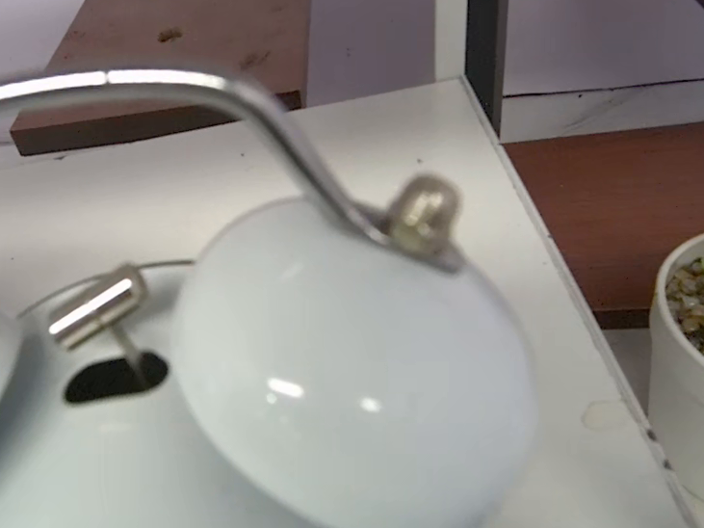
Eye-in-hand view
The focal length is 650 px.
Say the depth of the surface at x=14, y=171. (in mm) Its depth is about 275 mm.
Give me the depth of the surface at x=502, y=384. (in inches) Around 2.6 in.
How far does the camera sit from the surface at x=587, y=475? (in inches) Roughly 6.5 in from the viewpoint.
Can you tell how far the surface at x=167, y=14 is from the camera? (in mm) I'd estimate 367 mm.
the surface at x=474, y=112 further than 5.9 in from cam yes
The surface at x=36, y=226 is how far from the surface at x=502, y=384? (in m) Looks like 0.229 m.
